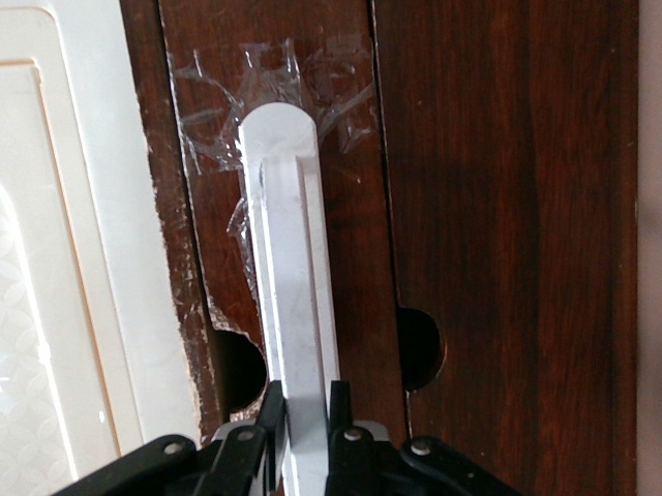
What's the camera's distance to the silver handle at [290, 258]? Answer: Approximately 13.7 centimetres
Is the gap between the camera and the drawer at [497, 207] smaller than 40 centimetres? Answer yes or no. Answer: Yes
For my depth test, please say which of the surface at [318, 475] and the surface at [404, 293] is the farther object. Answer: The surface at [404, 293]
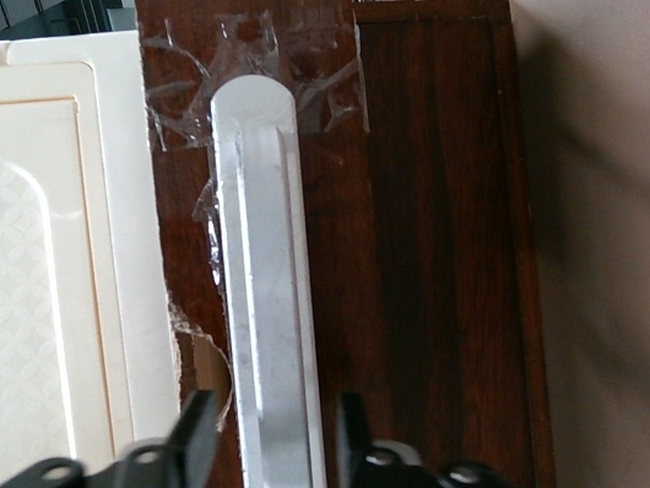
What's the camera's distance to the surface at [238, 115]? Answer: Approximately 15.6 centimetres
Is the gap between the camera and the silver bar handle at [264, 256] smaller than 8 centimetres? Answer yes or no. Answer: No
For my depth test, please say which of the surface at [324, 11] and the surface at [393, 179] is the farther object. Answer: The surface at [393, 179]
